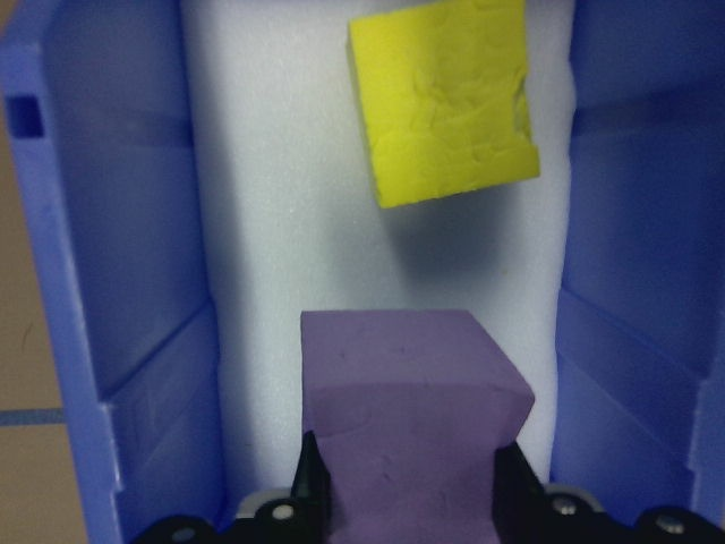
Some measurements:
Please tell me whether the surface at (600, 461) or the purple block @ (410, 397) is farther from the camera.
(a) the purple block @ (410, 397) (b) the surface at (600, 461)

b

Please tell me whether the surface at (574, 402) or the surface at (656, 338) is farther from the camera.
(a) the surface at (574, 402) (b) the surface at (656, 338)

a

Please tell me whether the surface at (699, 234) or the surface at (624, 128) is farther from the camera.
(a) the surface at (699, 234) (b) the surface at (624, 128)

b

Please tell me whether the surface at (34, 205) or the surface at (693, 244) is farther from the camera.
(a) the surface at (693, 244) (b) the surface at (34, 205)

a

